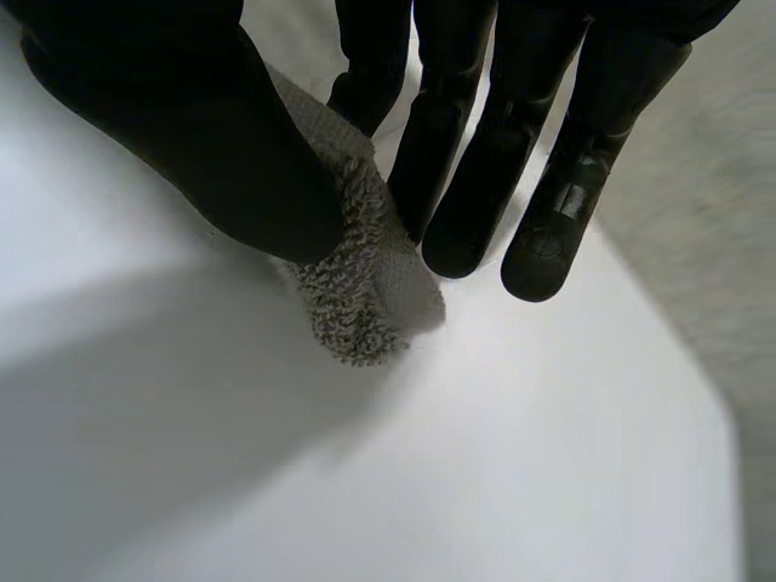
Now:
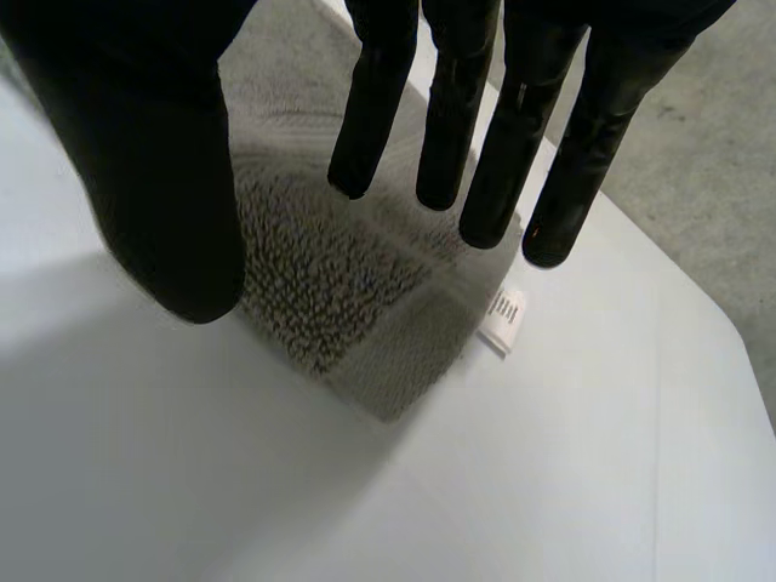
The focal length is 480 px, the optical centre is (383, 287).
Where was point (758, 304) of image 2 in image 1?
[756, 399]
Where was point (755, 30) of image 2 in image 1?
out of view
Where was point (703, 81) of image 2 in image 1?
[740, 191]
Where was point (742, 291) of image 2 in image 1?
[743, 384]
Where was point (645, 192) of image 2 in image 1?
[669, 277]
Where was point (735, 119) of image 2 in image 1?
[763, 230]
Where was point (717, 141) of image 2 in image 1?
[743, 246]
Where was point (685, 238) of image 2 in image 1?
[699, 326]
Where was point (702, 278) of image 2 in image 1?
[708, 365]
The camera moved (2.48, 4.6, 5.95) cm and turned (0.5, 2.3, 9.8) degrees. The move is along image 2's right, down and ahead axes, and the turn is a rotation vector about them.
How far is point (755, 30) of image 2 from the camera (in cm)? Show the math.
Same point in image 1: out of view, so can't triangulate
Depth by eye ≈ 46.9 cm
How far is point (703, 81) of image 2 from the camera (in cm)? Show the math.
Same point in image 1: (740, 191)
Lens distortion: small
Without the rotation = (740, 191) rotated by (-0.5, -2.3, -9.8) degrees = (690, 142)
Disparity in y = 142 − 81 = 61 px
Pixels from centre = 142 − 287 = -145 px
Depth = (focal length × move down − pixels from centre × move ahead) ÷ disparity = (480 × 4.6 − (-145) × 5.95) ÷ 61 = (2208 − (-862.75)) ÷ 61 = 3070.75 ÷ 61 = 50.3 cm
